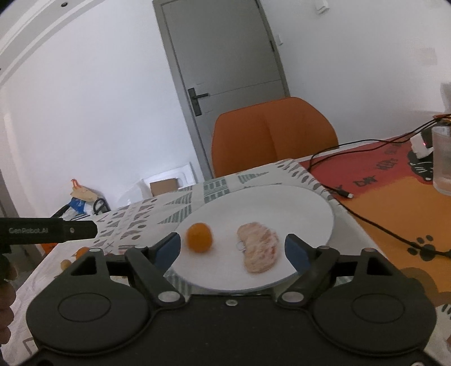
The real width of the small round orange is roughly 1.3 inches.
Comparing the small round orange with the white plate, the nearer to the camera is the small round orange.
